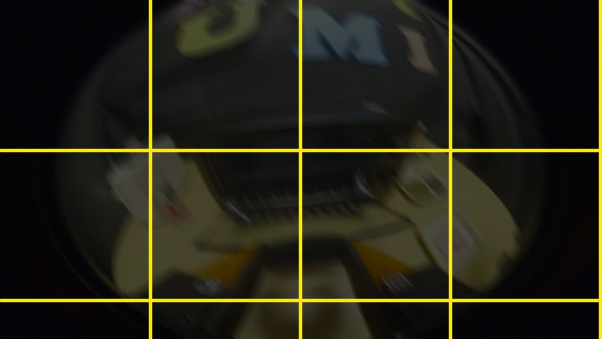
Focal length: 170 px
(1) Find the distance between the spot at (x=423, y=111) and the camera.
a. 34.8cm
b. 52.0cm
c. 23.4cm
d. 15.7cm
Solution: b.
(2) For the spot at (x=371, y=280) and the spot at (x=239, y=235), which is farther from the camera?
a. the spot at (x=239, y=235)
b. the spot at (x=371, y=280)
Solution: a.
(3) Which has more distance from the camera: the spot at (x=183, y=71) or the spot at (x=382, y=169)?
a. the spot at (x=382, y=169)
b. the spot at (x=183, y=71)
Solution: b.
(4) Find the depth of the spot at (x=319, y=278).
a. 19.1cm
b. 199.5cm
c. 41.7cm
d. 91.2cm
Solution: a.
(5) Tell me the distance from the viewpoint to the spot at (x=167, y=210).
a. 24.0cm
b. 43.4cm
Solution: a.
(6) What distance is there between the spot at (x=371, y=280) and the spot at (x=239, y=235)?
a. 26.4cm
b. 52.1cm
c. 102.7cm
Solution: a.
